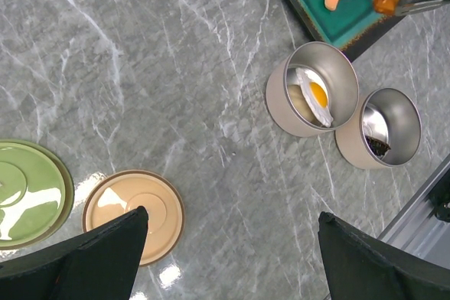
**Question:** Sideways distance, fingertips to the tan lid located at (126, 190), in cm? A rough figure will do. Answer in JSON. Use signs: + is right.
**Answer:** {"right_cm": -13}

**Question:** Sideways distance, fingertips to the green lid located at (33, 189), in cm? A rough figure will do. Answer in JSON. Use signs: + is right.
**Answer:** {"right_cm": -22}

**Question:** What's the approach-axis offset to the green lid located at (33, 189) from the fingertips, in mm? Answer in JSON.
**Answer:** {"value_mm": 107}

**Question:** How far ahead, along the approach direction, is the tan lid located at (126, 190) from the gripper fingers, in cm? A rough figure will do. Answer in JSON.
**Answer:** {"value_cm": 13}

